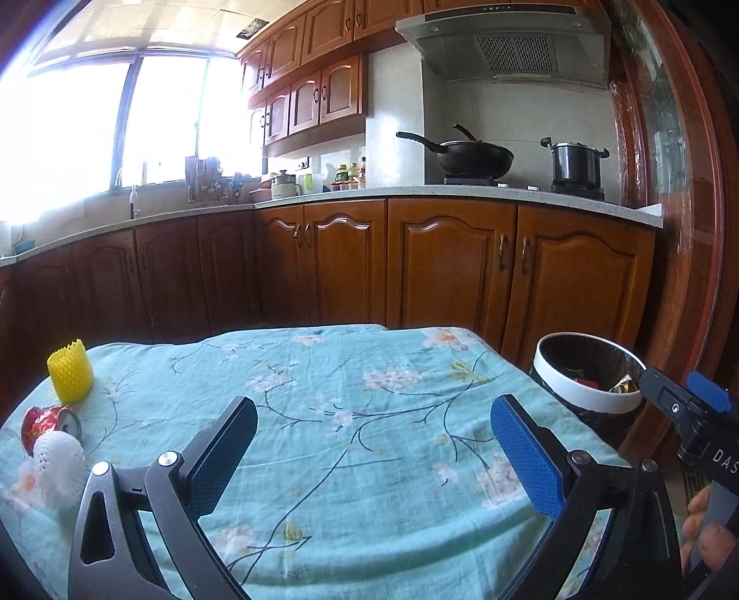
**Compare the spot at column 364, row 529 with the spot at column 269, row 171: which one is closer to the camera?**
The nearer to the camera, of the spot at column 364, row 529 and the spot at column 269, row 171, is the spot at column 364, row 529.

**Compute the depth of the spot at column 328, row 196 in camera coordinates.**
The spot at column 328, row 196 lies at roughly 113.1cm from the camera.

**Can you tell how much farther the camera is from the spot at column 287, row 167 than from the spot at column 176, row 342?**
Subtracting the depth of the spot at column 176, row 342 from that of the spot at column 287, row 167 gives 74.7cm.

